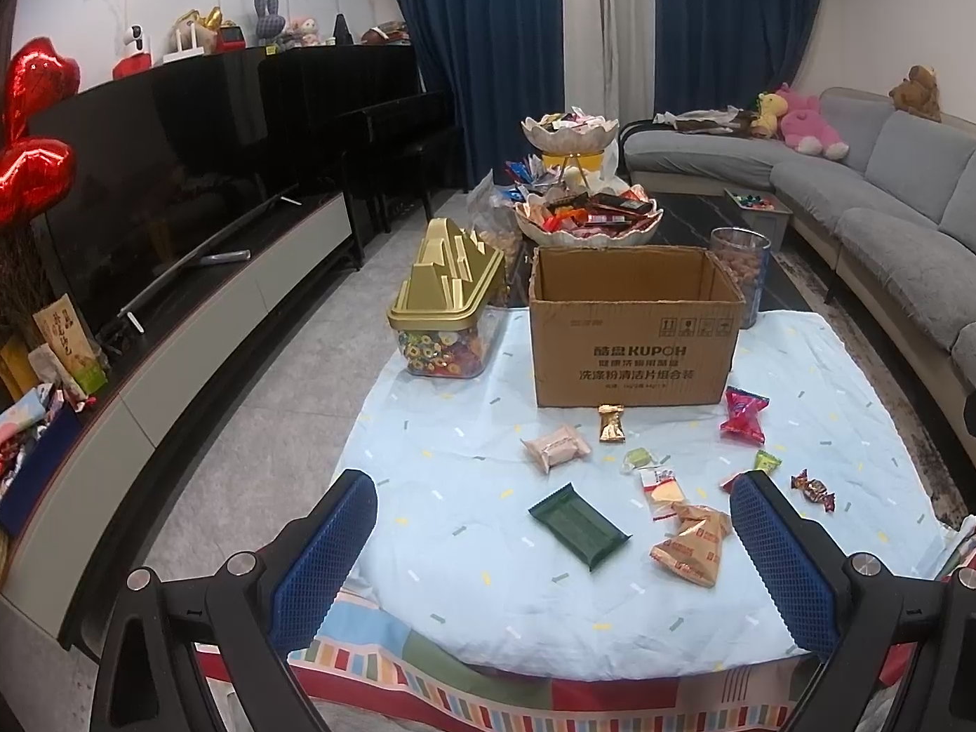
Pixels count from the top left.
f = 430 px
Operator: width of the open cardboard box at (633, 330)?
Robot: Around 23.0 centimetres across.
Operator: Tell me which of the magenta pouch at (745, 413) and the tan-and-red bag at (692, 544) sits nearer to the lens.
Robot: The tan-and-red bag sits closer.
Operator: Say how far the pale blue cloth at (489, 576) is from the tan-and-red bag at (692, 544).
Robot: Somewhere around 18.7 centimetres.
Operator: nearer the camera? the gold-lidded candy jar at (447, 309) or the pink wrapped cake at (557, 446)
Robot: It's the pink wrapped cake.
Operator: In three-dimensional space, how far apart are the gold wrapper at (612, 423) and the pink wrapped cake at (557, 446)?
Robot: Estimated: 8.0 centimetres.
